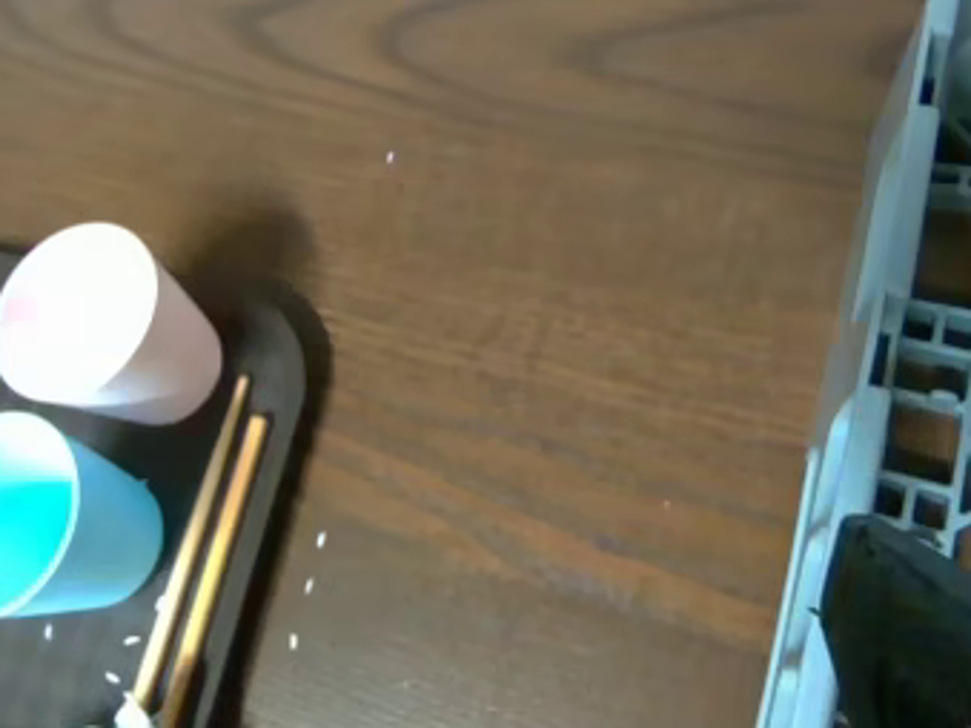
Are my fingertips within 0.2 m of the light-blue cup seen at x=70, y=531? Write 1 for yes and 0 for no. 0
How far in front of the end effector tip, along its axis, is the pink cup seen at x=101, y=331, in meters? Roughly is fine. approx. 0.26 m
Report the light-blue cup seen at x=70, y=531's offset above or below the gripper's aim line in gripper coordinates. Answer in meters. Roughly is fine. down by 0.16 m
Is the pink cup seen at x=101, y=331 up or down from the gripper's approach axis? down
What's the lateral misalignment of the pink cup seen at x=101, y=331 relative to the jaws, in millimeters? left by 123 mm
